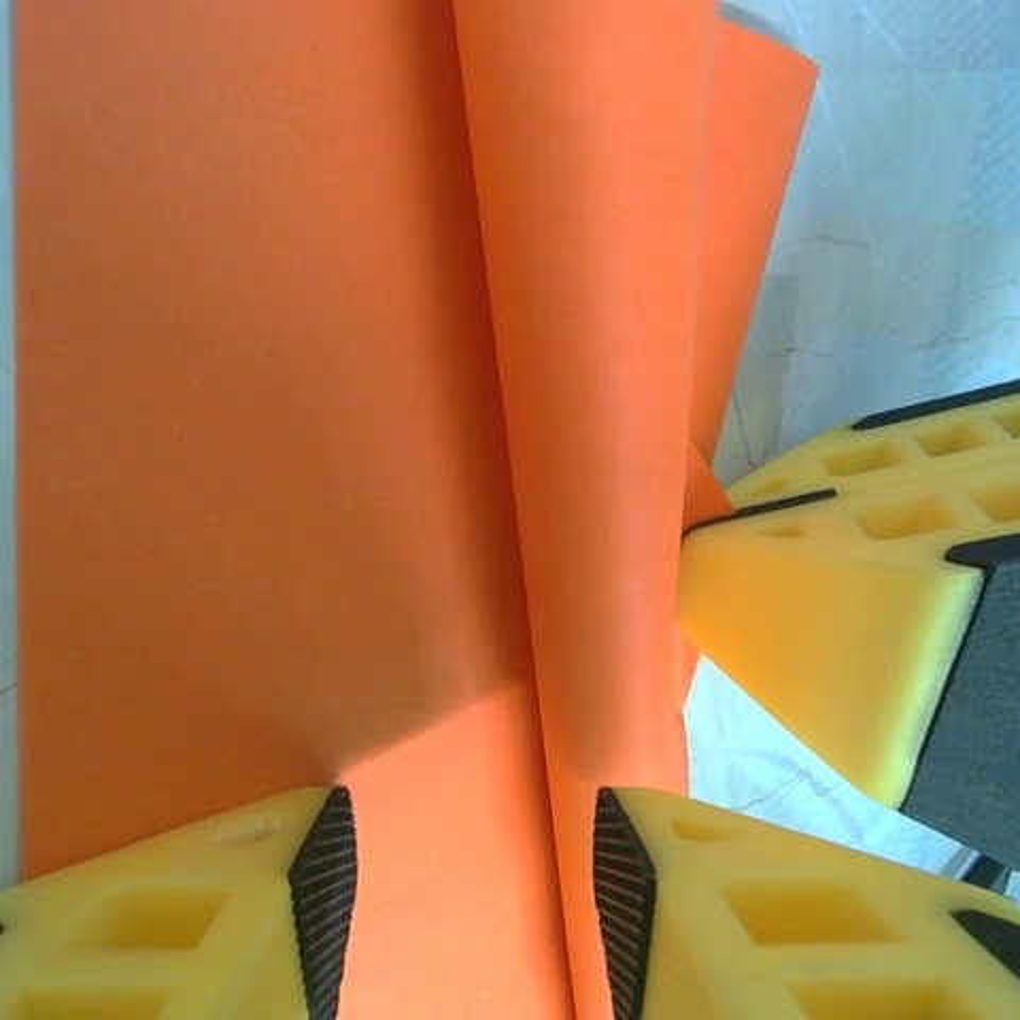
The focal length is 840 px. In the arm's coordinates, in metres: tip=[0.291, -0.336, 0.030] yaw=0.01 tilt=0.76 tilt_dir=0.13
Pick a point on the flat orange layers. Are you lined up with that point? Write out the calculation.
Flat orange layers: pixel (264, 426)
Spot straight below the gripper: (410, 783)
Gap right in the image ~ -0.015 m
Gap up in the image ~ 0.048 m
Image right, in the arm's axes = (cos(yaw), sin(yaw)) = (cos(0.01), sin(0.01)) = (1.000, 0.010)
Image up, in the arm's axes = (-sin(yaw), cos(yaw)) = (-0.010, 1.000)
Move = gap right * image right + gap up * image up = -0.015 * (1.000, 0.010) + 0.048 * (-0.010, 1.000) = (-0.015, 0.048) m
New position = tip + move = (0.291, -0.336) + (-0.015, 0.048) = (0.276, -0.288) m
Distance to move = sqrt((-0.015)**2 + 0.048**2) = 0.050 m
Lined up (within 0.02 m)? 0.050 >= 0.02, so no
